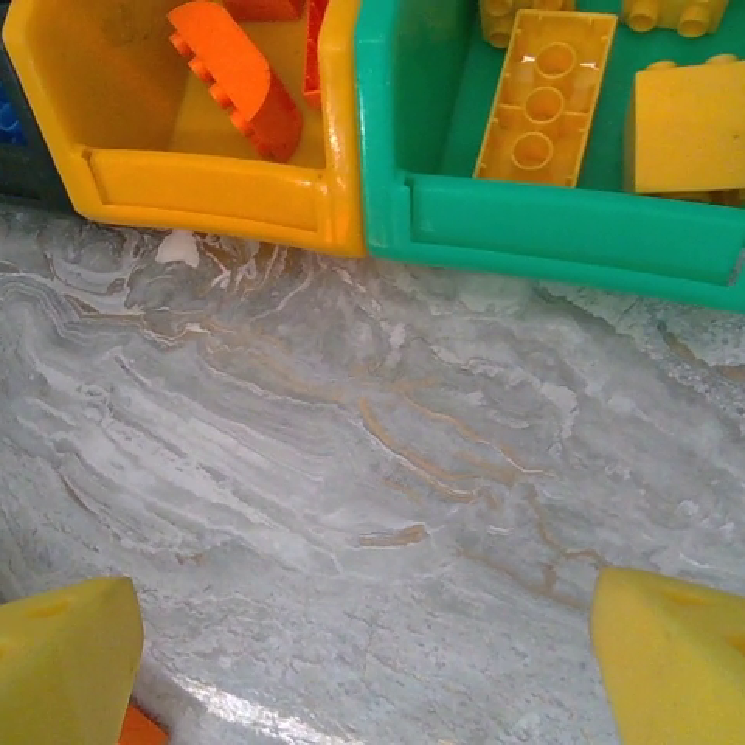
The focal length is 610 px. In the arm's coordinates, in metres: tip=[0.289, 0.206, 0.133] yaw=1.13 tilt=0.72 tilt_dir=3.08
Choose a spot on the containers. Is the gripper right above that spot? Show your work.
Containers: at (561, 233)
Going straight down, the gripper lands at: (473, 550)
Offset right in the image ≈ 0.036 m
Offset up in the image ≈ 0.089 m
Image right, in the arm's axes = (cos(yaw), sin(yaw)) = (cos(1.13), sin(1.13)) = (0.427, 0.904)
Image up, in the arm's axes = (-sin(yaw), cos(yaw)) = (-0.904, 0.427)
Move = offset right × image right + offset up × image up = 0.036 × (0.427, 0.904) + 0.089 × (-0.904, 0.427) = (-0.065, 0.071) m
Goal = tip + move = (0.289, 0.206) + (-0.065, 0.071) = (0.224, 0.277) m
Distance to move = √((-0.065)² + 0.071²) = 0.096 m
Lined up (within 0.02 m)? 0.096 ≥ 0.02, so no
